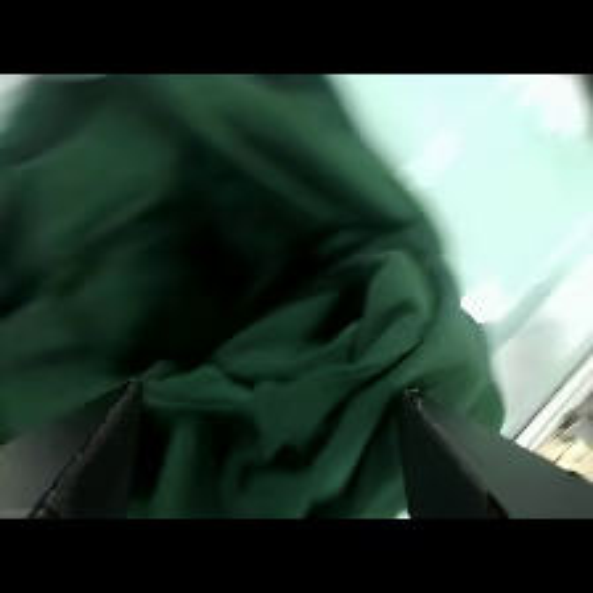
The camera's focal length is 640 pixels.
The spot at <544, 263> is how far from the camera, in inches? 17.4 in
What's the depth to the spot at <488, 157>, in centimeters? 41.1 cm
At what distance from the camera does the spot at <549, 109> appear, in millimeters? 440 mm
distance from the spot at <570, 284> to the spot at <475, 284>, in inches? 3.9 in
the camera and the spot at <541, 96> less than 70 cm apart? yes
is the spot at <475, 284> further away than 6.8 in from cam yes
